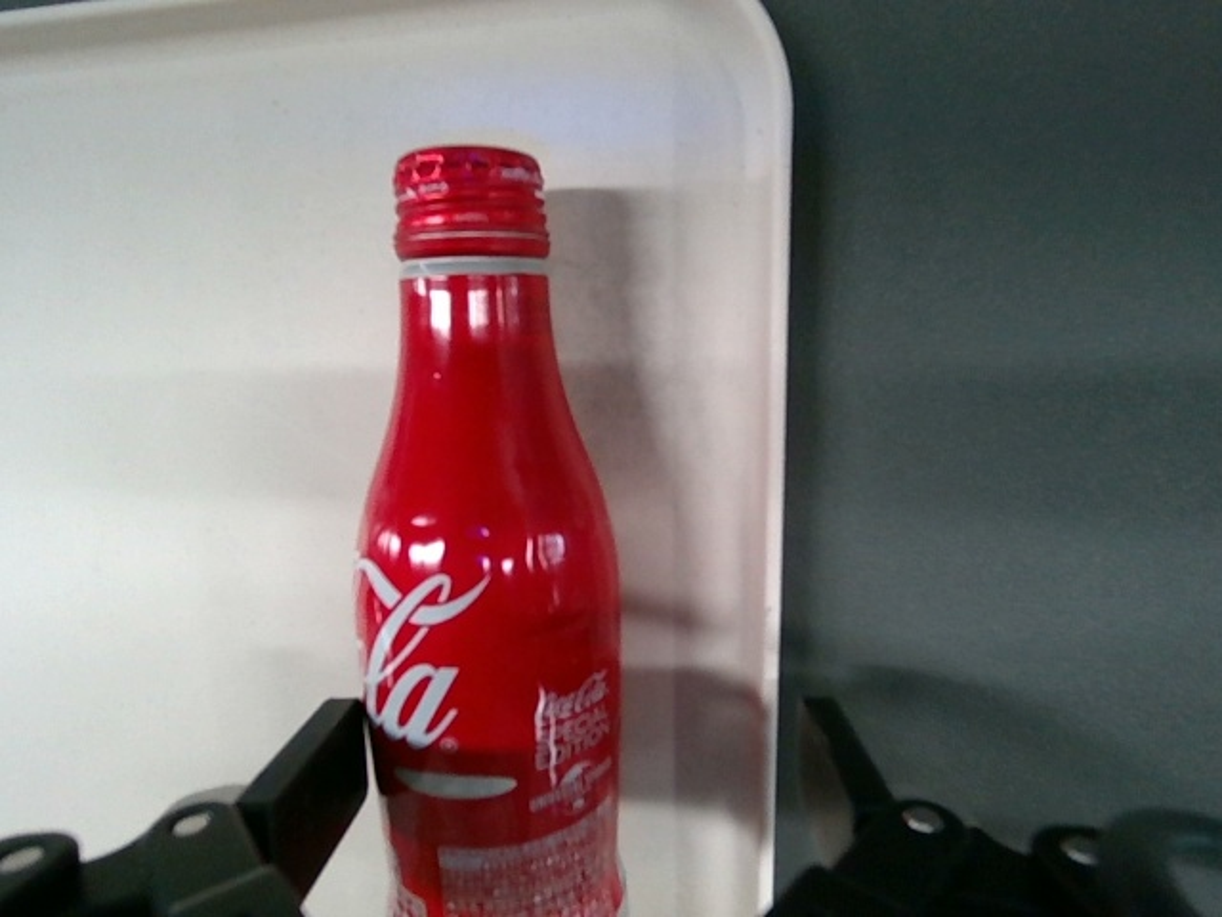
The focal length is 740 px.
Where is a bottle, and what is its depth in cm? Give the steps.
Location: (485, 568)
Edge pixels: (358, 534), (610, 530)
Apparent size = sqrt((610 - 358)^2 + (534 - 530)^2) = 252 px
Real size ≈ 4.6 cm
Distance from the camera = focal length * real size / apparent size = 740 * 4.6 / 252 = 13.5 cm
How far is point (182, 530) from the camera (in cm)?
20.0
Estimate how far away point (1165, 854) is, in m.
0.149
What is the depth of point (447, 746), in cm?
12.7
